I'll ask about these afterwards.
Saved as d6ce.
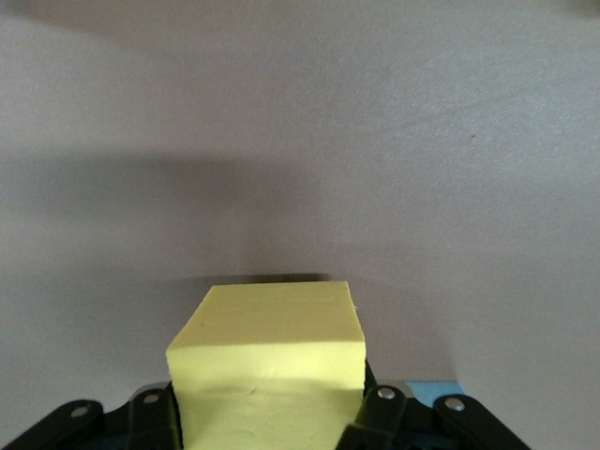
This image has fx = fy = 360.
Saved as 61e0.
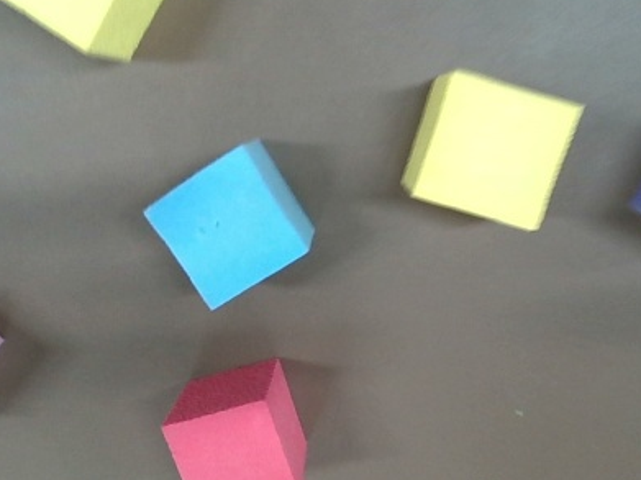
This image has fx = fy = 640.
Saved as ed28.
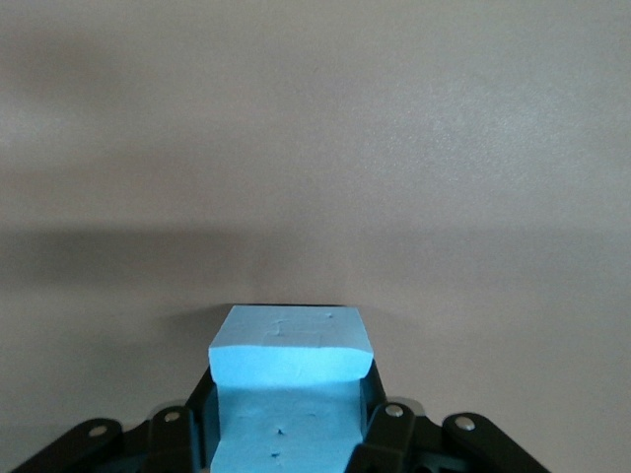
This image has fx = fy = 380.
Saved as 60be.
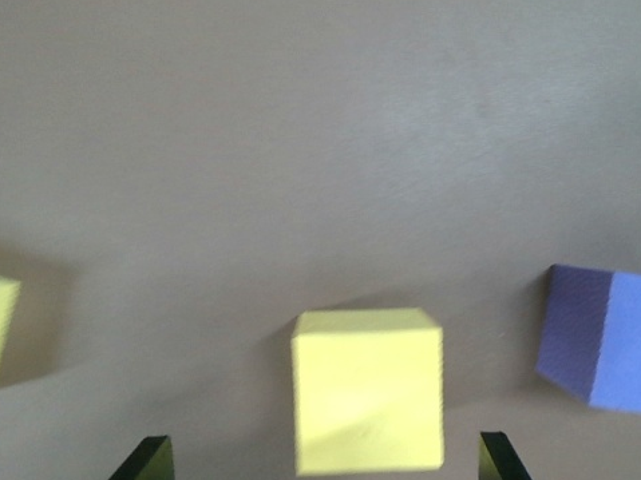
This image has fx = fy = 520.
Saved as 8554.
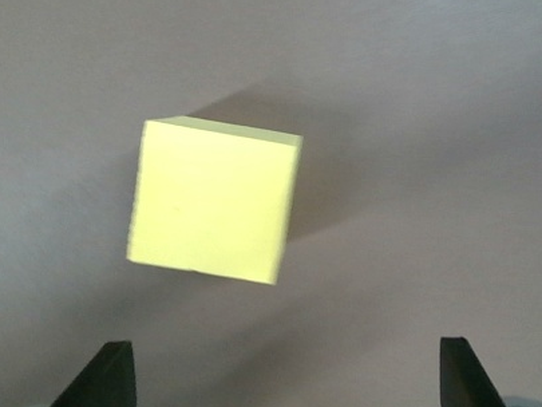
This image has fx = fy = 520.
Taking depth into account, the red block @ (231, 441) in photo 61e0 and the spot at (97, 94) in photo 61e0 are 20.5cm apart.
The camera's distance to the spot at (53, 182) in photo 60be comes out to 27.4cm.
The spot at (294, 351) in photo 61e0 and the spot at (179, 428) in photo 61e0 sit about 8.4cm from each other.
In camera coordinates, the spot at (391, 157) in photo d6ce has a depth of 17.2cm.
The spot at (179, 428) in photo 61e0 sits 33.2cm from the camera.
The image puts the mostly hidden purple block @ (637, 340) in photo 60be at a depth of 21.0cm.
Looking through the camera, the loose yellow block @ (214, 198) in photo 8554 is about 21.6cm away.
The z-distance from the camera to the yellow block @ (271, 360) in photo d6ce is 10.8cm.
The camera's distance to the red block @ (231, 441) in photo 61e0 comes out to 33.2cm.
